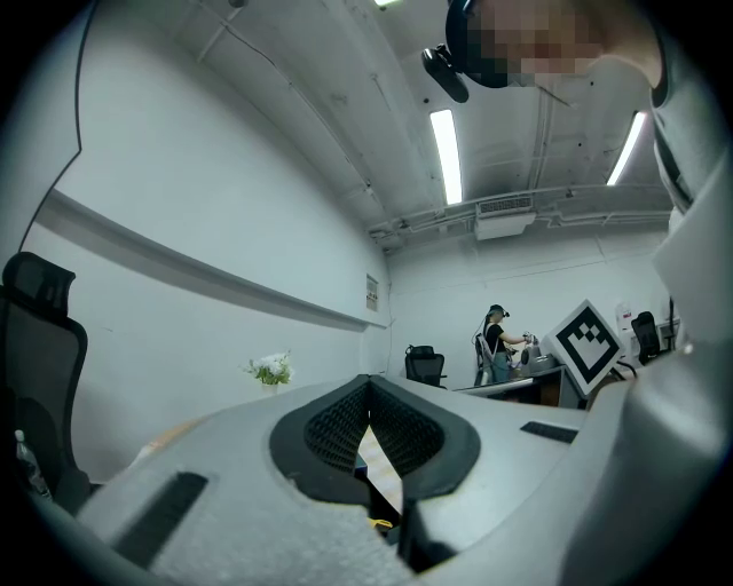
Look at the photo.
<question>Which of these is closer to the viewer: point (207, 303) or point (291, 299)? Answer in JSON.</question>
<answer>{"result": "point (207, 303)"}</answer>
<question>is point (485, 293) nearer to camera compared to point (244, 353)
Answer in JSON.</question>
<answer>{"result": false}</answer>
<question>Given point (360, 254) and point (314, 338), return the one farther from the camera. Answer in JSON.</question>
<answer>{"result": "point (360, 254)"}</answer>
